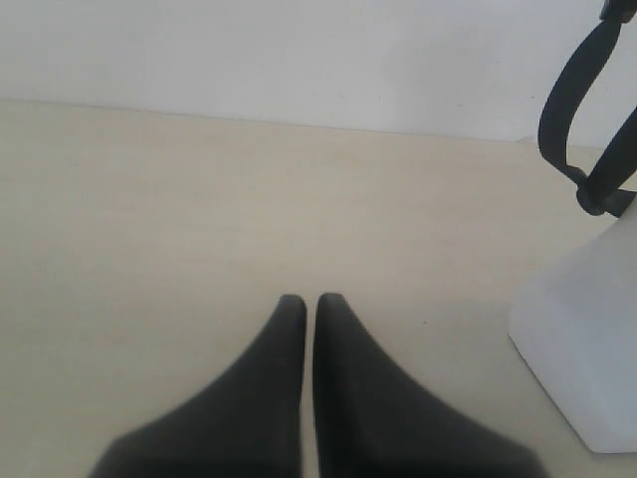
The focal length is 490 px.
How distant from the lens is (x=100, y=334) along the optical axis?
0.339 metres

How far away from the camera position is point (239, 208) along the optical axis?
0.486 meters

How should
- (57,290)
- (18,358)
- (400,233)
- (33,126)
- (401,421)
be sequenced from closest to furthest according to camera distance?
1. (401,421)
2. (18,358)
3. (57,290)
4. (400,233)
5. (33,126)

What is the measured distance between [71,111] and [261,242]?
1.179 ft

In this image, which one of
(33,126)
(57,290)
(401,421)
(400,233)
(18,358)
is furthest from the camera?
(33,126)

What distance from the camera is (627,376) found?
10.87 inches

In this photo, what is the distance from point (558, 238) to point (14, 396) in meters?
0.483

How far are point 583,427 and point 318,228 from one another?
0.262 meters

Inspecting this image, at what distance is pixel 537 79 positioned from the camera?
0.658m

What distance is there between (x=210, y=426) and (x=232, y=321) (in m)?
0.308

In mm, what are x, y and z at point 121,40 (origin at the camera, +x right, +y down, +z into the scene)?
(-236, -214, 601)

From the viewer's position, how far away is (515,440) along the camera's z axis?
304 millimetres

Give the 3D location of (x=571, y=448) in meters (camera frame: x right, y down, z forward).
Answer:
(0.157, 0.142, 0.304)

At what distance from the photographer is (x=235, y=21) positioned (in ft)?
1.947

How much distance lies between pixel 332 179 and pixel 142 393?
321mm

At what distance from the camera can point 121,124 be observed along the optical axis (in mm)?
614

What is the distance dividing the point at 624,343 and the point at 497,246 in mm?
206

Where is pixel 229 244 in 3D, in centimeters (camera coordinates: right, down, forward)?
(-7.7, 2.5, 43.6)

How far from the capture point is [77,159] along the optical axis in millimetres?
530

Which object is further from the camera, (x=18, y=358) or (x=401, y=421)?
(x=18, y=358)

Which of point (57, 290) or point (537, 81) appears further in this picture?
point (537, 81)

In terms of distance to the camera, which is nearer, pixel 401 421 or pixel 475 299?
pixel 401 421

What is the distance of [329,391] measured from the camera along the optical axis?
85mm
